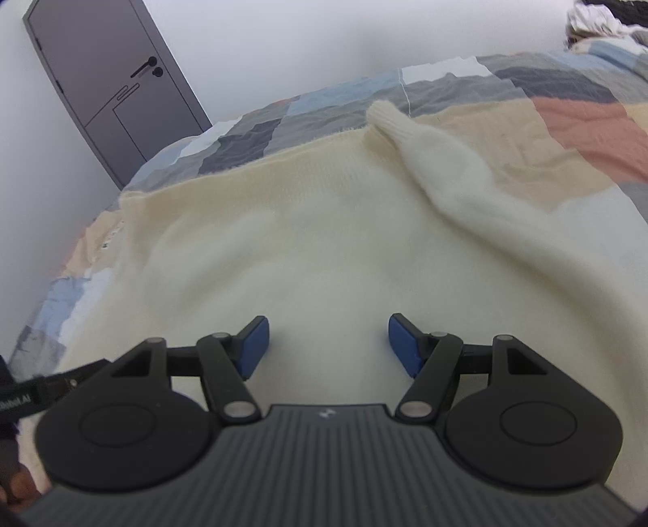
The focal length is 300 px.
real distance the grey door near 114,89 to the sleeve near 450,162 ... 1.680 m.
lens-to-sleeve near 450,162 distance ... 0.186 m.
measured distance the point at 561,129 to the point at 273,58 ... 1.118 m.
